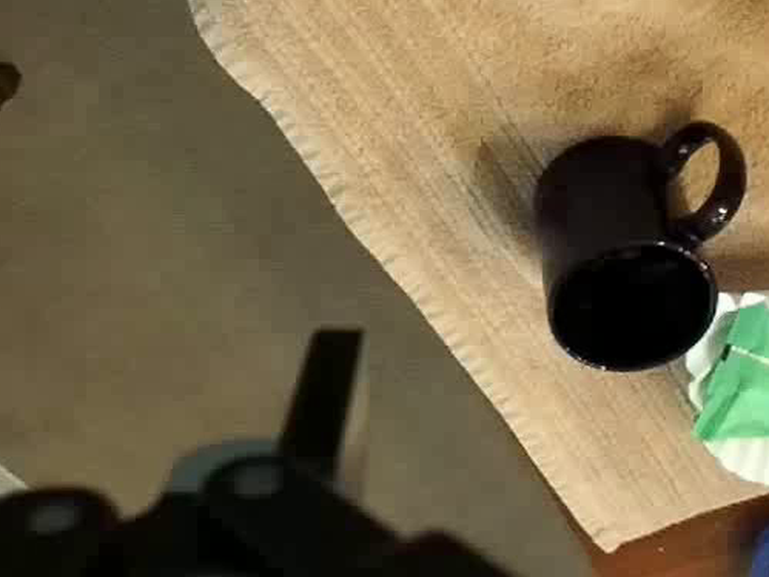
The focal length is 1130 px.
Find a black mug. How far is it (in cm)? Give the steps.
Location: (632, 287)
Edge pixels: (630, 138), (664, 362)
Span in pixels = √((664 - 630)² + (362 - 138)²) = 227 px
Actual span ≈ 11.6 cm
Distance from the camera = focal length × actual span / span in pixels = 1130 × 11.6 / 227 = 57.7 cm
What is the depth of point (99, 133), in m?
1.530
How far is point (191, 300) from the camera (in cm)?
170.9
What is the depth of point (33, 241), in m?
1.645
